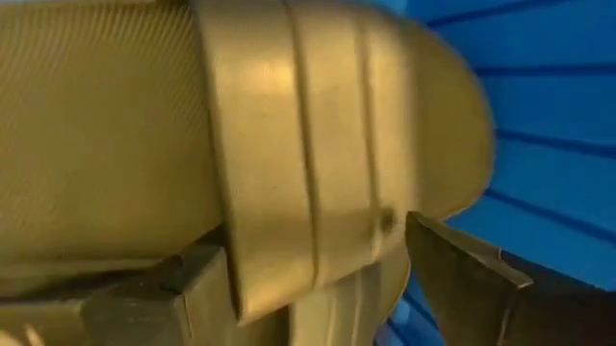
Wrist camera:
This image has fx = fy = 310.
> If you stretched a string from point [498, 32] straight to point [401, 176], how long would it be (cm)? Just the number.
10.8
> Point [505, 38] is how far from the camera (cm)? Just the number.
15.8
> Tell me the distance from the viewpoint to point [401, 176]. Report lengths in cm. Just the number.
11.9
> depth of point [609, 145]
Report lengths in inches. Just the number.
4.8
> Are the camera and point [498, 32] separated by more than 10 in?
no
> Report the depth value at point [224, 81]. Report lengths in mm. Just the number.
85
